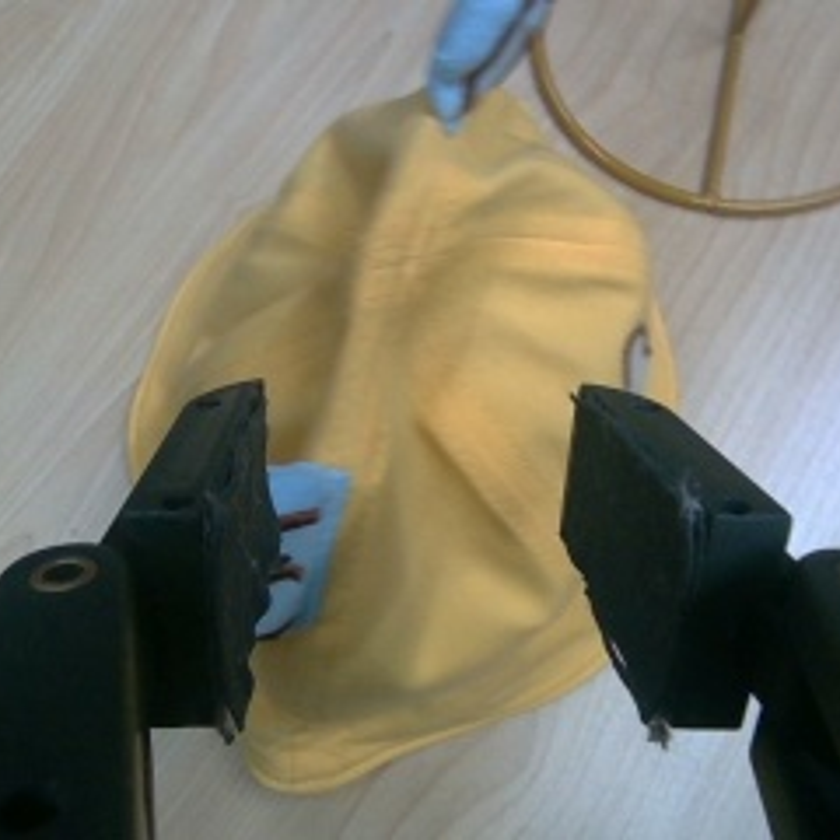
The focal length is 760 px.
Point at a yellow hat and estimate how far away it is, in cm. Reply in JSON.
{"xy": [449, 435], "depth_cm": 17.4}
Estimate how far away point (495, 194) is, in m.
0.17
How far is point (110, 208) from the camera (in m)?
0.31
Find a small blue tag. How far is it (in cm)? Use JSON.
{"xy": [302, 565], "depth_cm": 15.2}
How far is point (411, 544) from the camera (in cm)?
17.9
